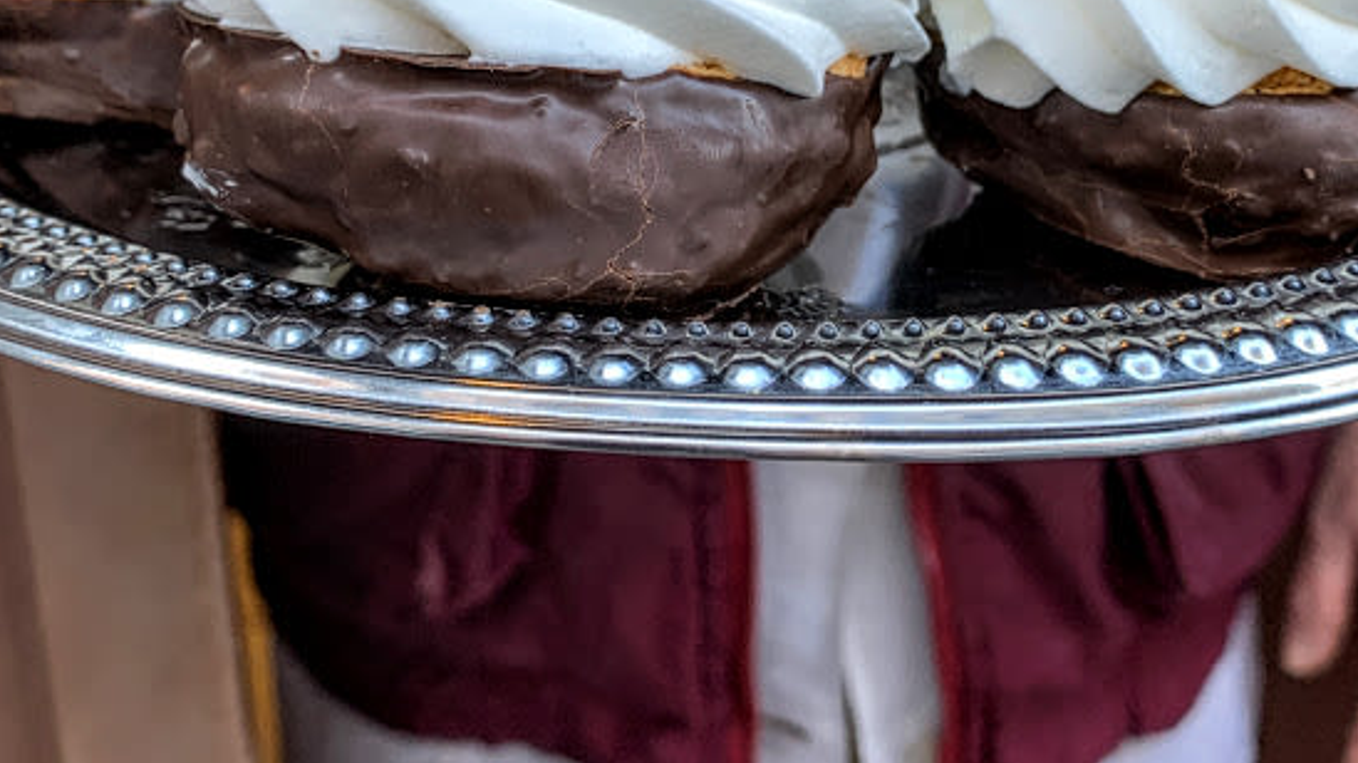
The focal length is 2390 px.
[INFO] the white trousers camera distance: 88 cm
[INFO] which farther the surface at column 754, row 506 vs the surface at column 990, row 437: The surface at column 754, row 506
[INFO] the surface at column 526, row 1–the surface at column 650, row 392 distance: 12 cm
